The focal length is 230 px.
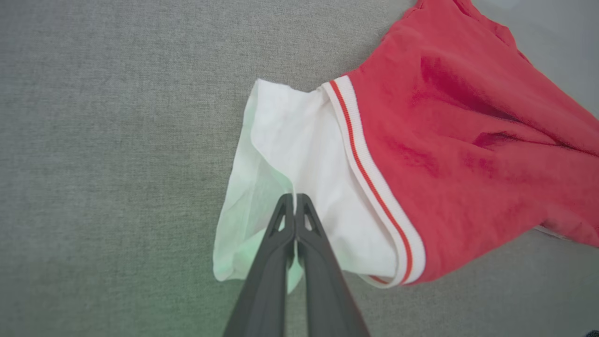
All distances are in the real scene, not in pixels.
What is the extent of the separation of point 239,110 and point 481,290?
0.21m

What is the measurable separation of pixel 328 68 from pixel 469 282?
0.18 metres

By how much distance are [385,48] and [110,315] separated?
218 millimetres

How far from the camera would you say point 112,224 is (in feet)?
0.37

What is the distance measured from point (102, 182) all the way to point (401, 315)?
0.19 metres

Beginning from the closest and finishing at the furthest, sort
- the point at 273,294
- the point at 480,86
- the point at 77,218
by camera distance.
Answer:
the point at 273,294
the point at 77,218
the point at 480,86

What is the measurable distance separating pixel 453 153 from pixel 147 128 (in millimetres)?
186

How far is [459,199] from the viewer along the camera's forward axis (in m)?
0.14

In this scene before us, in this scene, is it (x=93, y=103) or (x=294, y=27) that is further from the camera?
(x=294, y=27)

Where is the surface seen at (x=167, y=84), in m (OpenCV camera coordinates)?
(-0.079, -0.047, 0.138)

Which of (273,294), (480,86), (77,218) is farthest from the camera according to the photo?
(480,86)

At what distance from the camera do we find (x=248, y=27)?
0.16 m

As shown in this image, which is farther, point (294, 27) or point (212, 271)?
point (294, 27)

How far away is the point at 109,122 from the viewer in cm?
12.5

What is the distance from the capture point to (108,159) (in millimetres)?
120

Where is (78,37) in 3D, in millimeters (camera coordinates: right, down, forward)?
(-139, -79, 137)

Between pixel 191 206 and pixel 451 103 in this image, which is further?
pixel 451 103

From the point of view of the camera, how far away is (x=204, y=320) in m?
0.12

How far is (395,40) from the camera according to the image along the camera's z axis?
0.16 metres

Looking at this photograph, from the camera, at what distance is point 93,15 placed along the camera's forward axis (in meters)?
0.14

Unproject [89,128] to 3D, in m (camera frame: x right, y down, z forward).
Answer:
(-0.114, -0.018, 0.122)

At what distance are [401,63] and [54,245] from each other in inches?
8.58

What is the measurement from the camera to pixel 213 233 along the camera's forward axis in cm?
12.4
